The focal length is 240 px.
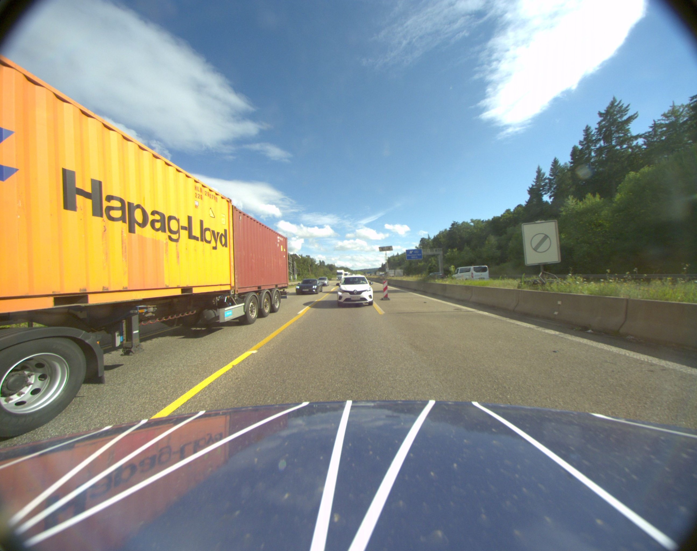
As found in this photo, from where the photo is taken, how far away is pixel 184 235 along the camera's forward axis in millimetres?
5117

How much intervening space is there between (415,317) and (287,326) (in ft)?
15.3

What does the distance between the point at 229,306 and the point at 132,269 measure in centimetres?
425

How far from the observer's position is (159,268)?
4.36 m

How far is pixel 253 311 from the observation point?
847 centimetres

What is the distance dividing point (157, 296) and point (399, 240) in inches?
493

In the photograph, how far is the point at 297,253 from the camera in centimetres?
5096

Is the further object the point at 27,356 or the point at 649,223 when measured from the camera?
the point at 649,223

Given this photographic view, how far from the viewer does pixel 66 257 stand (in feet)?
9.74

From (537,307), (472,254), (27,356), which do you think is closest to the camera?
(27,356)

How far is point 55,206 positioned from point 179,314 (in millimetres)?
3948

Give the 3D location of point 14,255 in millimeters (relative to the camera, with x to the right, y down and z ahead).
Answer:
(-3417, -225, 2491)

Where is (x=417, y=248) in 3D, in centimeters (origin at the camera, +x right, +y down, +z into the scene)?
(1988, -869, 7204)

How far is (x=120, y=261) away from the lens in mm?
3651

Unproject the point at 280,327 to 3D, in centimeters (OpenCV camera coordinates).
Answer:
(-241, 169, 845)

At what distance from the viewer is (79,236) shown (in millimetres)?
3118

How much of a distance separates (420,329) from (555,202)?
101 m

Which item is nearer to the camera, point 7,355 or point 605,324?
point 7,355

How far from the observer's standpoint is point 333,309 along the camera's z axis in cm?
1236

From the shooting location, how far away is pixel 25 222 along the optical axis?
2606mm

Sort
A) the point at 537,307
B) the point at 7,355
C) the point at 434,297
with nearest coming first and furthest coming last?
1. the point at 7,355
2. the point at 537,307
3. the point at 434,297

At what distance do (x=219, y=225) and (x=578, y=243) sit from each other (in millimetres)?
38312
